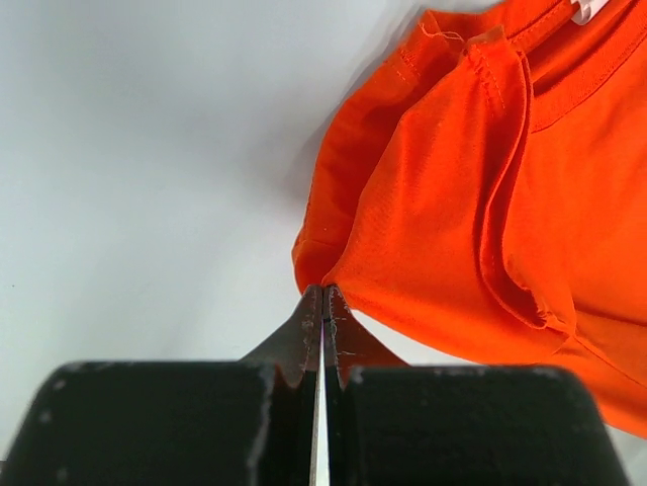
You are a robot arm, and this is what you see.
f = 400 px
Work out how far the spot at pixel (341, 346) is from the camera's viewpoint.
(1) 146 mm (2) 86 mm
(2) 86 mm
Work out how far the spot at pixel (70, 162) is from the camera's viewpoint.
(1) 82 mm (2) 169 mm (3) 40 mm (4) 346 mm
(2) 169 mm
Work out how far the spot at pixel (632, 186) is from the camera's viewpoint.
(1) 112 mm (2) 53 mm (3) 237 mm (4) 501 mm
(3) 237 mm
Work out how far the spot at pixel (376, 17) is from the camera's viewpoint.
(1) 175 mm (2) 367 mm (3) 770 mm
(1) 175 mm
